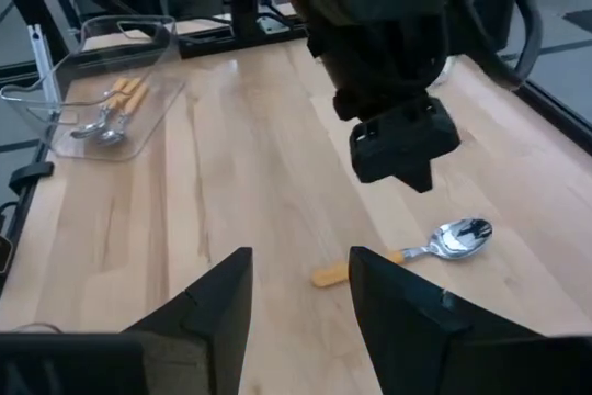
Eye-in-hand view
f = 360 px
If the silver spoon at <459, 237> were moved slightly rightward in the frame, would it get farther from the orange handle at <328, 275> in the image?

yes

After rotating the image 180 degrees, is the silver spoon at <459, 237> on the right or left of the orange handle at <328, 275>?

left

